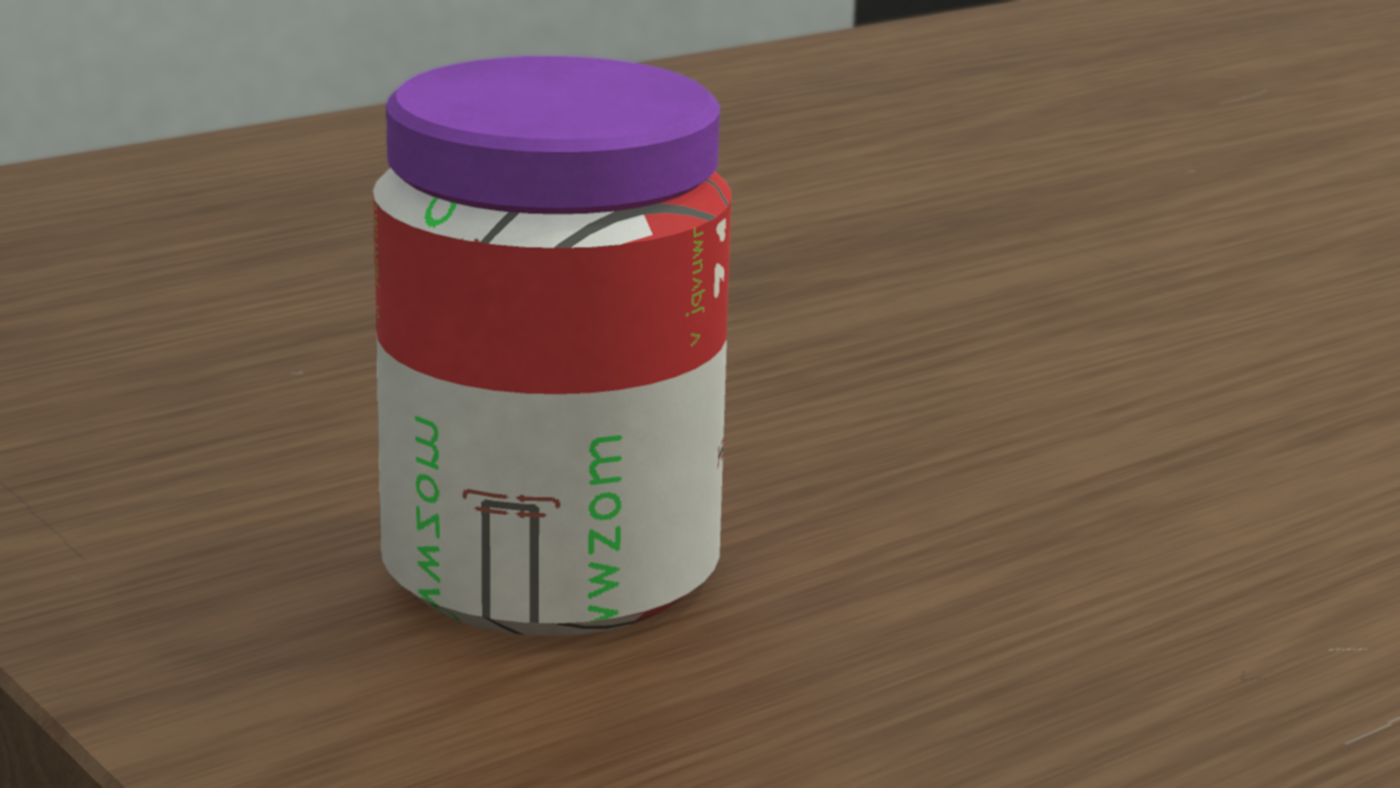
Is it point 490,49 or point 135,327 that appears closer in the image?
point 135,327

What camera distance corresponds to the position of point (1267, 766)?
480 millimetres

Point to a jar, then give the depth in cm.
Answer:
[551,341], 49.1 cm

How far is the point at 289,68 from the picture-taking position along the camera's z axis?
12.328ft

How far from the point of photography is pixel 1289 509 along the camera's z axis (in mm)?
591

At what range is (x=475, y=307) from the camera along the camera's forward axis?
491mm

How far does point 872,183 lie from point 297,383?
24.4cm

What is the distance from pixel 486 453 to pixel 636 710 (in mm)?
58

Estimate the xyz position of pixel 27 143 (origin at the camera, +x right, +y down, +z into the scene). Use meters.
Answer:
(-0.955, -0.356, 3.617)

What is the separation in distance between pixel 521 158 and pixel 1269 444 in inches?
9.22

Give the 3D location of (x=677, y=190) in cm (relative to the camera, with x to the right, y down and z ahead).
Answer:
(-0.4, -4.0, 49.5)

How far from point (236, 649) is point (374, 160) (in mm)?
342

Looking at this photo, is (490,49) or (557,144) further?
(490,49)

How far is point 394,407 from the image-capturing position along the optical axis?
1.690 feet

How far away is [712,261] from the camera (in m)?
0.507

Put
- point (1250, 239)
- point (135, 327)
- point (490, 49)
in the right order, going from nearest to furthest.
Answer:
point (135, 327) < point (1250, 239) < point (490, 49)

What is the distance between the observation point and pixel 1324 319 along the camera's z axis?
71.2cm

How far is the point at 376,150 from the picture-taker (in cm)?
84.0
